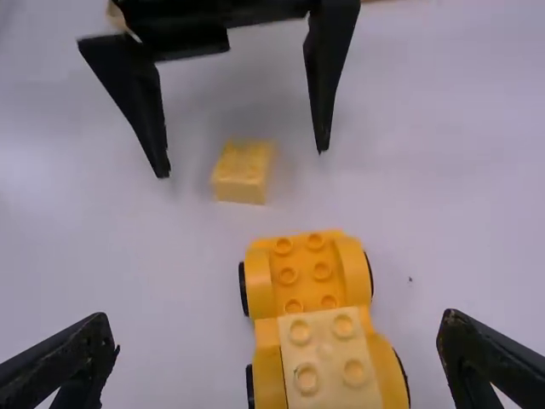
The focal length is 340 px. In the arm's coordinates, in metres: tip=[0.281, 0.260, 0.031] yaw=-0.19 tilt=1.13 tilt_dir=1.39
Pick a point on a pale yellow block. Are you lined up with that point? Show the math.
Pale yellow block: pixel (331, 371)
Spot straight below the gripper: (278, 358)
Gap right in the picture ≈ 0.018 m
Gap up in the picture ≈ -0.005 m
Picture right, in the arm's axes = (cos(yaw), sin(yaw)) = (cos(-0.19), sin(-0.19)) = (0.982, -0.189)
Picture up, in the arm's axes = (-sin(yaw), cos(yaw)) = (0.189, 0.982)
Move = gap right * picture right + gap up * picture up = 0.018 * (0.982, -0.189) + (-0.005) * (0.189, 0.982) = (0.017, -0.008) m
Goal = tip + move = (0.281, 0.260) + (0.017, -0.008) = (0.298, 0.252) m
Length of the move = sqrt(0.017^2 + (-0.008)^2) = 0.019 m
Lined up (within 0.02 m)? 0.019 < 0.02, so yes
